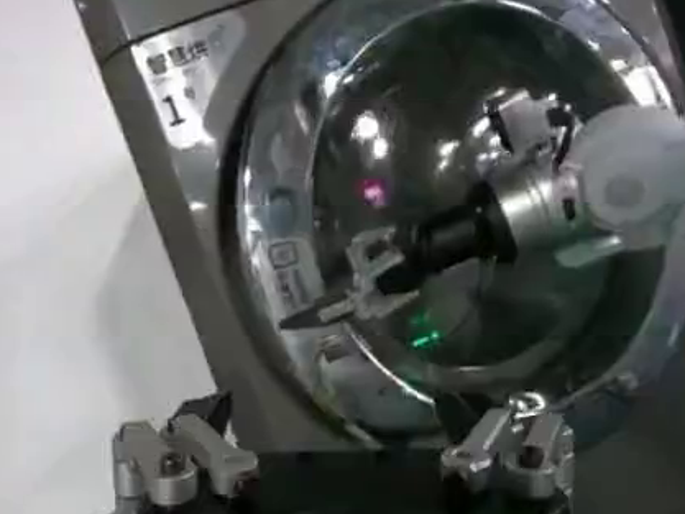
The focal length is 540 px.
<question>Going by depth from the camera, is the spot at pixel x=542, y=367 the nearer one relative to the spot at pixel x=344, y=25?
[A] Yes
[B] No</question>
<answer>B</answer>
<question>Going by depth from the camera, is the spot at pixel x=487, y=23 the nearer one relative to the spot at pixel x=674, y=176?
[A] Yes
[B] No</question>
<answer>B</answer>
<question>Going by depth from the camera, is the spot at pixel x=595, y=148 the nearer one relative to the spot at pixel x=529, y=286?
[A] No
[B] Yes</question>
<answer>B</answer>
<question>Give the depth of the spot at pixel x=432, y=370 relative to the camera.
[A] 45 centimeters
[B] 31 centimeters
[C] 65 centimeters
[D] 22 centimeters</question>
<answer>C</answer>
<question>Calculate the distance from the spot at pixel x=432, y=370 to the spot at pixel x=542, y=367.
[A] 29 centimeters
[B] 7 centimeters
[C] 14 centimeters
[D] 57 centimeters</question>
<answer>C</answer>
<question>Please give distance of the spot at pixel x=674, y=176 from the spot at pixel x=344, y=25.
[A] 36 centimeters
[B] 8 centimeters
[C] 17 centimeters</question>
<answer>A</answer>
